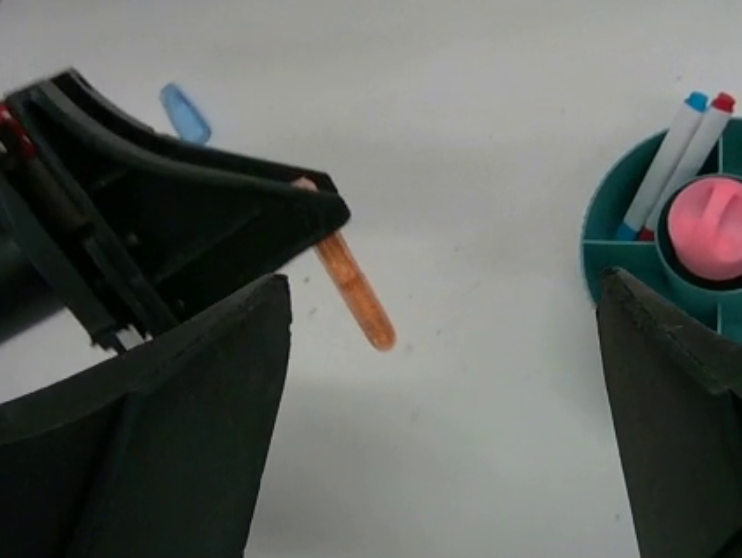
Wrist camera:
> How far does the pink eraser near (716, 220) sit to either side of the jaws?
right 114 millimeters
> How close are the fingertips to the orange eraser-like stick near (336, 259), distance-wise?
roughly 151 millimeters
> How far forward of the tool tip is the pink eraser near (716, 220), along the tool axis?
roughly 104 millimeters
